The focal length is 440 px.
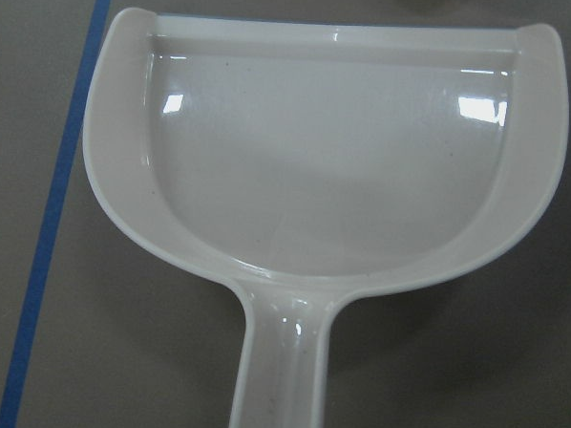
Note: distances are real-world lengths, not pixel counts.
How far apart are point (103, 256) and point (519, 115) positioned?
0.769 feet

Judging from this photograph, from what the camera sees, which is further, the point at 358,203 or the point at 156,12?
the point at 156,12

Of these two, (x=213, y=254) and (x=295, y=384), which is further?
(x=213, y=254)

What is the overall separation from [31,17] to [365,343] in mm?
285

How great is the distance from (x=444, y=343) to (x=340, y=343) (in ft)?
0.16

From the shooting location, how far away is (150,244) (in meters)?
0.20

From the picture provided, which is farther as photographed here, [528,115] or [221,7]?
[221,7]

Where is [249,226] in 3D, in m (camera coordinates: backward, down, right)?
(-0.235, 0.007, -0.019)

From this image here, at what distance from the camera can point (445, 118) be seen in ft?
0.79

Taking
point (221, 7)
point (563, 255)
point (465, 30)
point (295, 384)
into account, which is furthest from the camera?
point (221, 7)

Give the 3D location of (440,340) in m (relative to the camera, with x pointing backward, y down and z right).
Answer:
(-0.214, 0.061, 0.075)

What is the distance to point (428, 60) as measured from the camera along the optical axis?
9.80 inches

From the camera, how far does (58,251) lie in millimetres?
245

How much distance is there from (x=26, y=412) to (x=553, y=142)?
0.957ft

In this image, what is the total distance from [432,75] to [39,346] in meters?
0.26

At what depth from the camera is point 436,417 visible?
206 mm

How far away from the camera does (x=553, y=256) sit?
0.719ft

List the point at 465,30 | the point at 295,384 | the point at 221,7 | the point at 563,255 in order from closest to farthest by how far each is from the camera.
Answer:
the point at 295,384 → the point at 563,255 → the point at 465,30 → the point at 221,7

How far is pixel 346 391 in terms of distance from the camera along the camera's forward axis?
0.699 ft

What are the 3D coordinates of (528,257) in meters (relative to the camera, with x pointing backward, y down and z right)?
(-0.220, 0.022, 0.121)

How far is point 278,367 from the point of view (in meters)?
0.19

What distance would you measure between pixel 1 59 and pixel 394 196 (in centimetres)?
25.6

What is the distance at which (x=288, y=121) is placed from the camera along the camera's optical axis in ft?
0.82
